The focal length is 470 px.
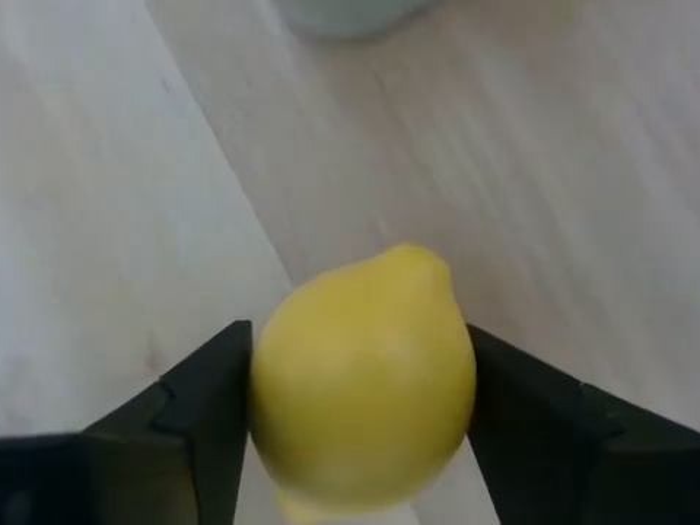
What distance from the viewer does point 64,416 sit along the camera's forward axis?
0.148m

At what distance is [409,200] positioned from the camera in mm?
123

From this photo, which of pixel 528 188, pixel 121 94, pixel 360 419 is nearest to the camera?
pixel 360 419

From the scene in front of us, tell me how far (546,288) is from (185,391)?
3.48 inches

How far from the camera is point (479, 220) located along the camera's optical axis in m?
0.120

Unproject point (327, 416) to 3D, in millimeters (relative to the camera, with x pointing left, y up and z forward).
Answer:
(4, -25, 76)

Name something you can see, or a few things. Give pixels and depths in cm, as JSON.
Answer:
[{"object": "small yellow lemon", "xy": [360, 371], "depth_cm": 7.6}]

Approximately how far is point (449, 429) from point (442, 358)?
1.3cm

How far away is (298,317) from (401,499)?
3.8 centimetres

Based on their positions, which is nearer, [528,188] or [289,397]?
[289,397]

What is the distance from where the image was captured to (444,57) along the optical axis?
0.120 m

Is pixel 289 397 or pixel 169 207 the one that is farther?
pixel 169 207

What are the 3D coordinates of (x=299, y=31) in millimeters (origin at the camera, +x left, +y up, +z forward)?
(14, 62, 127)

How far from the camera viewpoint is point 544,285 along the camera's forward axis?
0.388ft

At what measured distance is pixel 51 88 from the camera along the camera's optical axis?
14.3cm

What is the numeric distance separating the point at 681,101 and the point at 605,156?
0.063 ft

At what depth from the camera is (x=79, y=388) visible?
0.147 metres

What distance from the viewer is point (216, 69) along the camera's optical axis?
13.2 centimetres
